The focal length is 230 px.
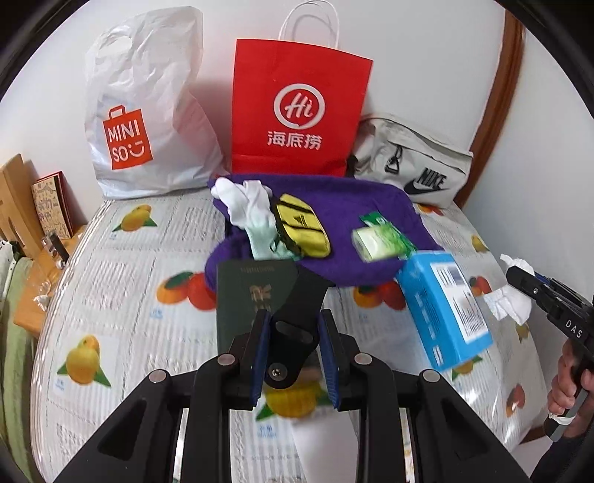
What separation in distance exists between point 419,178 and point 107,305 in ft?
1.968

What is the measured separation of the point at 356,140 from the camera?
431 millimetres

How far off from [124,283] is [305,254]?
0.242m

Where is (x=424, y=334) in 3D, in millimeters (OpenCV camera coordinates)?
(168, 99, 247)

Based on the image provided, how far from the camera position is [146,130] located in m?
0.235

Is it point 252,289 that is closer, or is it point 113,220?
point 252,289

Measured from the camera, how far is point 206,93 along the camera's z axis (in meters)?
0.356

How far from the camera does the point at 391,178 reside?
43.3cm

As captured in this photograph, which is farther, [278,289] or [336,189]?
[336,189]

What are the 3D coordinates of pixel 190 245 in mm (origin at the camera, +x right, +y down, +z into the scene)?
(-143, -17, 295)

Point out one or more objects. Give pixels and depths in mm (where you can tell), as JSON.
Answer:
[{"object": "red paper bag", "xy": [297, 108], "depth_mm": 325}, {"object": "white Miniso bag", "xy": [149, 112], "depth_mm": 217}, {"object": "wad", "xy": [509, 301]}, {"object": "dark green booklet", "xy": [253, 294], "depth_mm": 194}]

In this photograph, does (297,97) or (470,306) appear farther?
(297,97)

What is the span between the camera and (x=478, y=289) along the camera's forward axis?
0.331m

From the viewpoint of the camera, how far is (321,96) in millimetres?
310

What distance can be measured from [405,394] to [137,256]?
33.2cm

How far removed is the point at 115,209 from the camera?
12.50 inches

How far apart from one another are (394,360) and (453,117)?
66.8 cm

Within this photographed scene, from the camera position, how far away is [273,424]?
17.3cm
